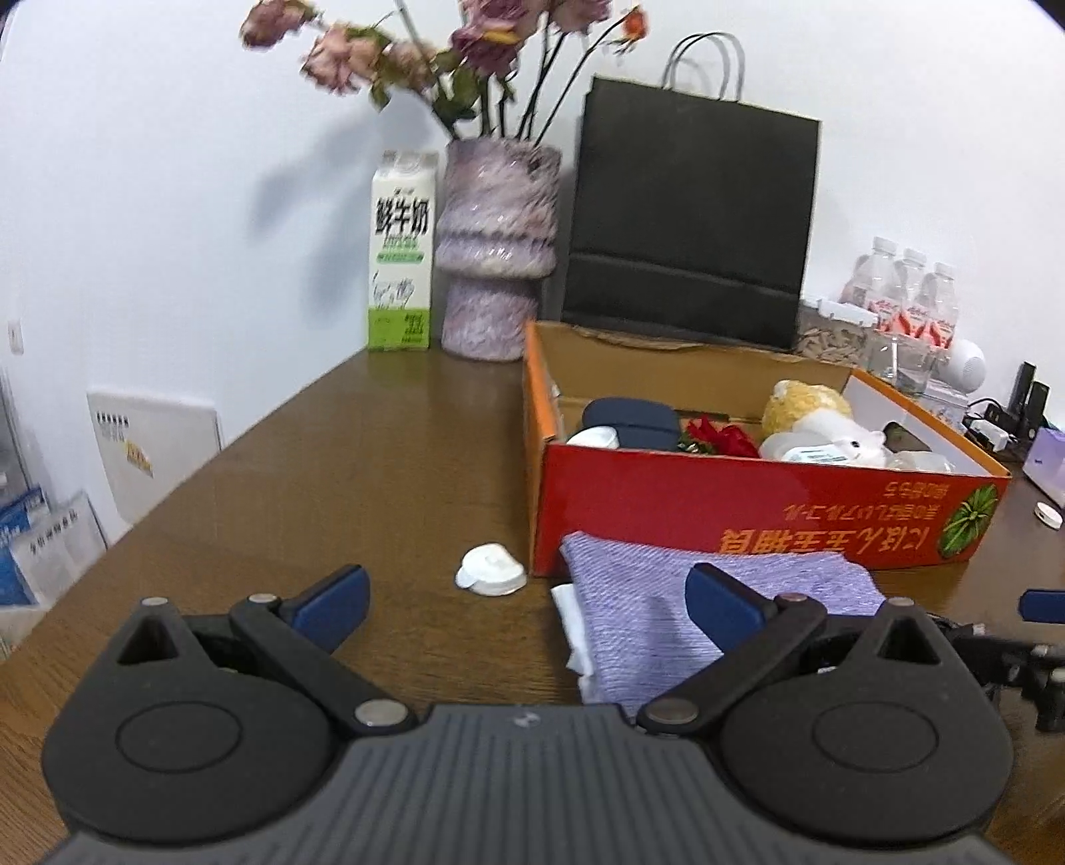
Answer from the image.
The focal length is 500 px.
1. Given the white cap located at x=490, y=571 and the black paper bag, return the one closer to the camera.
The white cap.
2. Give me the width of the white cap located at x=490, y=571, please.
3.1 cm.
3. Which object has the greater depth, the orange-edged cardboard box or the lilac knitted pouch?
The orange-edged cardboard box.
